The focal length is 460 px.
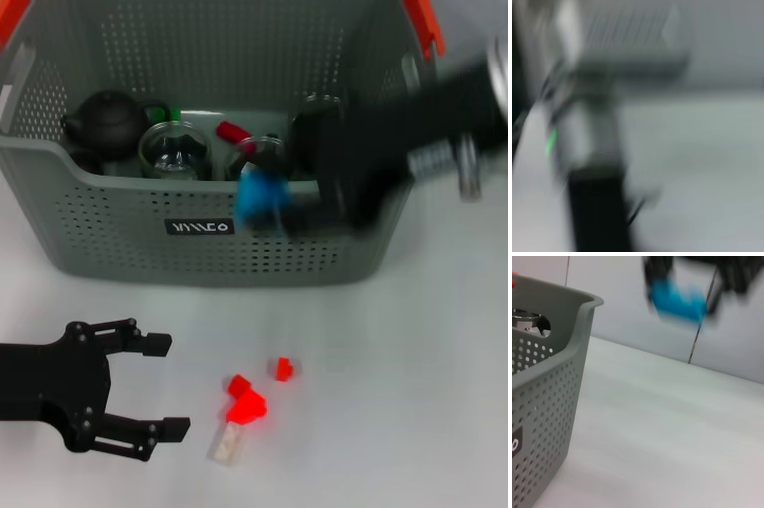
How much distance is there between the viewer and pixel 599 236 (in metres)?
0.312

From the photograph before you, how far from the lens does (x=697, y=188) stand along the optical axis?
559mm

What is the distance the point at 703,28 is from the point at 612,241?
0.454 meters

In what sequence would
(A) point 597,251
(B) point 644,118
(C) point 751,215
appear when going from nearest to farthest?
(A) point 597,251 → (C) point 751,215 → (B) point 644,118

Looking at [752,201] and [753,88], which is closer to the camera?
[752,201]

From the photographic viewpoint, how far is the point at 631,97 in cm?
71.9

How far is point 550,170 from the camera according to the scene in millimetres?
598

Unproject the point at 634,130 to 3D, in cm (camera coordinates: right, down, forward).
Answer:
(-0.5, 0.6, 65.4)

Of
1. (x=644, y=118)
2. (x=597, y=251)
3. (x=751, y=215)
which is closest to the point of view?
(x=597, y=251)

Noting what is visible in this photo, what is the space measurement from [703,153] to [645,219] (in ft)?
0.433

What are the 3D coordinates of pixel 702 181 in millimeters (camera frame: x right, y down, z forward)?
(80, 68, 569)

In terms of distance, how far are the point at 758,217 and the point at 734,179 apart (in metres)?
0.065

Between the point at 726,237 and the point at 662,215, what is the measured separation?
0.077 metres

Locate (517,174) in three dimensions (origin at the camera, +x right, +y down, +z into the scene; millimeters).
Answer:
(-150, 61, 597)

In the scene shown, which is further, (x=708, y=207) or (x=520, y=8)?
(x=520, y=8)

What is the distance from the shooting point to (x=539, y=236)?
1.700ft

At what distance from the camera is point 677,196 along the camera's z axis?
55.2 cm

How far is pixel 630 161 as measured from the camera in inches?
23.78

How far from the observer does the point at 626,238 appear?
12.42 inches

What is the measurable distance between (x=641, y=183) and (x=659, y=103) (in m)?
0.170

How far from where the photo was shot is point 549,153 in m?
0.623

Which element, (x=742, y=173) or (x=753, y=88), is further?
(x=753, y=88)

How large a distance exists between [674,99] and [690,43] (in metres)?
0.088
